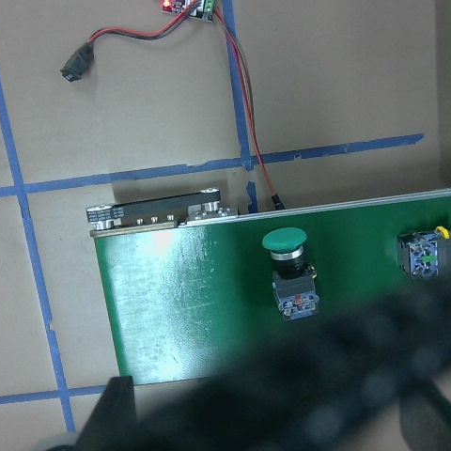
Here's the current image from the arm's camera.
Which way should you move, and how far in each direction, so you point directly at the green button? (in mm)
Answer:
right: 33 / up: 20
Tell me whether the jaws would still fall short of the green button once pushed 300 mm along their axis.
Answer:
no
